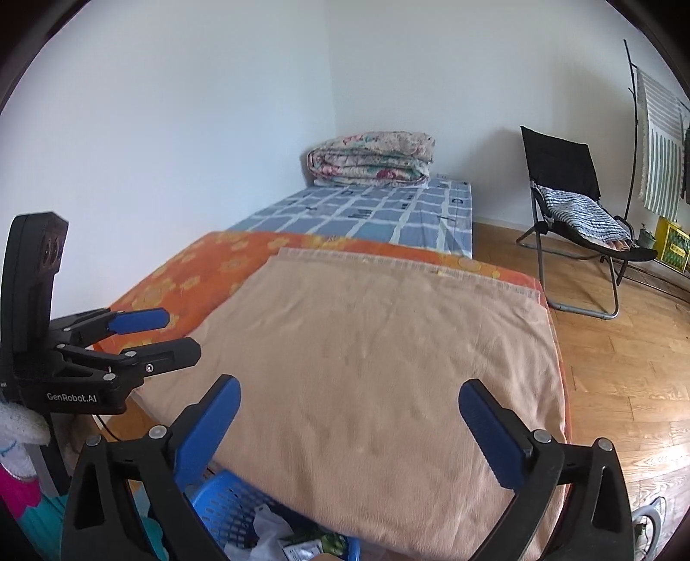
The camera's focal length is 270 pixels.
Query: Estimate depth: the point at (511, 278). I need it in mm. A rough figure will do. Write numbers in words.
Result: five hundred ninety millimetres
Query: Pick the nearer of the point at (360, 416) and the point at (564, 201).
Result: the point at (360, 416)
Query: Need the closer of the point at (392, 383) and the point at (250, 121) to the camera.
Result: the point at (392, 383)
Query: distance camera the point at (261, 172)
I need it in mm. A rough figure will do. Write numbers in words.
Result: one thousand two hundred four millimetres
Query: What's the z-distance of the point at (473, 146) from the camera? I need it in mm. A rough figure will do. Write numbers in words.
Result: one thousand four hundred forty-five millimetres
